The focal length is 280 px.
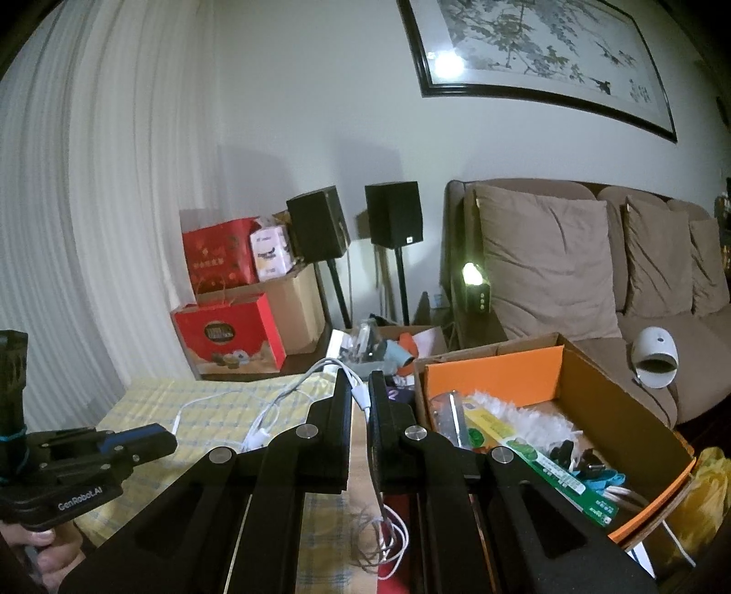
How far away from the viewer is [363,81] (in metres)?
0.897

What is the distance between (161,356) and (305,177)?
0.876 meters

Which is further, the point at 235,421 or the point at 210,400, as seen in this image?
the point at 210,400

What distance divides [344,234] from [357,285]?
332 mm

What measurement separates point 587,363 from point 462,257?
0.788 m

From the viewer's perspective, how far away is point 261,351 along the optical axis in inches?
31.69

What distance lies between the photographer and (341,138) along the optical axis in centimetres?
100.8

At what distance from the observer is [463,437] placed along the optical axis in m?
0.243

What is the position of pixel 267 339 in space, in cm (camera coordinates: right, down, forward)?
(-26.7, 10.5, 79.0)

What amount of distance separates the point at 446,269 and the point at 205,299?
0.930 m

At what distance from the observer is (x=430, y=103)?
90.0 cm

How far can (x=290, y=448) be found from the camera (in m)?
0.072

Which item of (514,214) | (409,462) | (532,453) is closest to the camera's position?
(409,462)

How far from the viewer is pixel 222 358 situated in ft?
2.694

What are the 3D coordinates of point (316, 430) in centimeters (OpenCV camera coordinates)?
(-1.3, 4.0, 8.1)

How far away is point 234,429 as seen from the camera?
1.216 feet

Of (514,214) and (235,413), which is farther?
(514,214)

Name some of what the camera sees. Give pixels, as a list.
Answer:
- white cable (361, 397)
